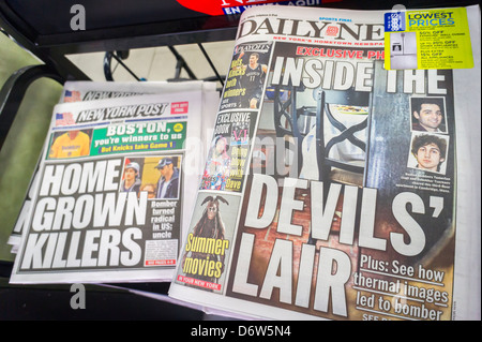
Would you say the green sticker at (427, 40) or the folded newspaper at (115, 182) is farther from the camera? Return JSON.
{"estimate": "folded newspaper"}
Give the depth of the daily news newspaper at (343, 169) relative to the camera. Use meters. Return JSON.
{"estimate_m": 0.340}
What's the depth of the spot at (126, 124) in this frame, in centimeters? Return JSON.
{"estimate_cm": 46.8}
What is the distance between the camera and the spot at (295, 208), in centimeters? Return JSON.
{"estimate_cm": 33.6}
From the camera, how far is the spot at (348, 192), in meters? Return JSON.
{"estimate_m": 0.334}
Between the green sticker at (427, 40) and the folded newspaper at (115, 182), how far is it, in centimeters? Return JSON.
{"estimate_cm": 38.5}
